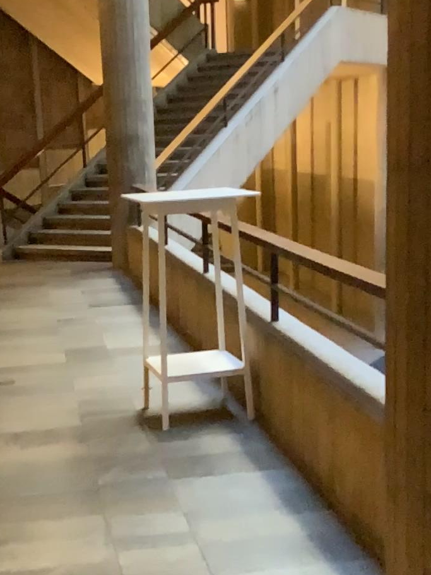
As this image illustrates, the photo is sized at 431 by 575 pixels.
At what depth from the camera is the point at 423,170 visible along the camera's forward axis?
270cm

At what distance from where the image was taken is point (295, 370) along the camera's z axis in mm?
4437

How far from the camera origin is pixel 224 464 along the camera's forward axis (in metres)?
4.53

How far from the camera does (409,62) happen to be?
2703mm

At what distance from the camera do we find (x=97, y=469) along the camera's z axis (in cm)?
447

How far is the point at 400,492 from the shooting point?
2.95m

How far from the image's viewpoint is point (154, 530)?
12.4 feet
